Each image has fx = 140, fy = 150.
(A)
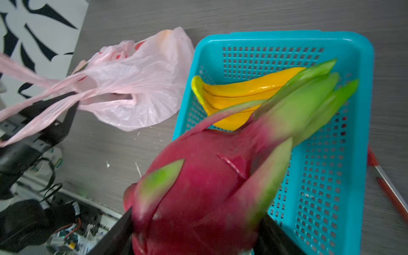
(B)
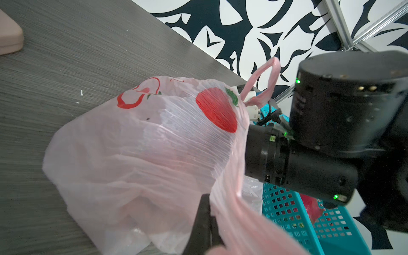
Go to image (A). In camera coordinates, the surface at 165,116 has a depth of 30.3 cm.
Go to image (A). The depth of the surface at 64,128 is 27.0 cm.
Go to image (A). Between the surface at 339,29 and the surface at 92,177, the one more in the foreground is the surface at 339,29.
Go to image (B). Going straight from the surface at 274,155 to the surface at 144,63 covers 32.8 cm.
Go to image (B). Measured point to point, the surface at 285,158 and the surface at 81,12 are 43.5 cm apart.
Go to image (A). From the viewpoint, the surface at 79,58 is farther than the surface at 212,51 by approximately 27.6 cm.
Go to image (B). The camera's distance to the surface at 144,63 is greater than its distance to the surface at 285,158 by 19.6 cm.
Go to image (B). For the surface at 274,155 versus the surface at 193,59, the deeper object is the surface at 193,59.
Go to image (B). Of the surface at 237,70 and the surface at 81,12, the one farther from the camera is the surface at 237,70.
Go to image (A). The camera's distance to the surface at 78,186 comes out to 44.2 cm.
